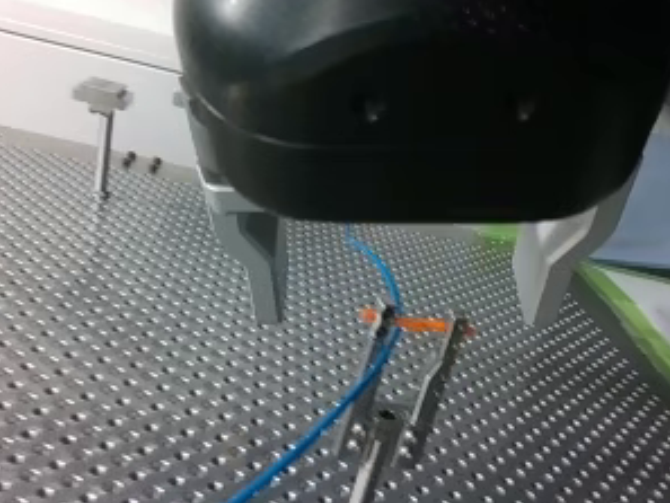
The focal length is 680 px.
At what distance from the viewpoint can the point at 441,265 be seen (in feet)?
2.467

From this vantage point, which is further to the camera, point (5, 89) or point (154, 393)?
point (5, 89)

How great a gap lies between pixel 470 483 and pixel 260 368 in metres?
0.161

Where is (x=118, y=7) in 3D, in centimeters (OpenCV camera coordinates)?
(-38.2, -43.0, 124.5)

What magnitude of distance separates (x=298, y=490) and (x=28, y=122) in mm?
1100

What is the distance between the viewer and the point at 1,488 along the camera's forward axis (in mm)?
333

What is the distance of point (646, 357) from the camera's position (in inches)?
25.84

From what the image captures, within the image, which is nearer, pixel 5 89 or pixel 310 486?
pixel 310 486

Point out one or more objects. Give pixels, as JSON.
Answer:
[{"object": "blue cable", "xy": [364, 380]}]

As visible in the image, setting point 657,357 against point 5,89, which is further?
point 5,89

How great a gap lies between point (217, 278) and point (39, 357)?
18.4 centimetres

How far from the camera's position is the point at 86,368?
430 millimetres

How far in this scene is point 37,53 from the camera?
1.228 m

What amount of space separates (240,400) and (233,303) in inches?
5.17

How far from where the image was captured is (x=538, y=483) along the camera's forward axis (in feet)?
1.410

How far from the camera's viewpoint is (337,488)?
0.384 meters

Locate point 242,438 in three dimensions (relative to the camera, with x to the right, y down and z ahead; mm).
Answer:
(-55, 111, 403)

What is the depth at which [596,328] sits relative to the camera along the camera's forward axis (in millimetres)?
696
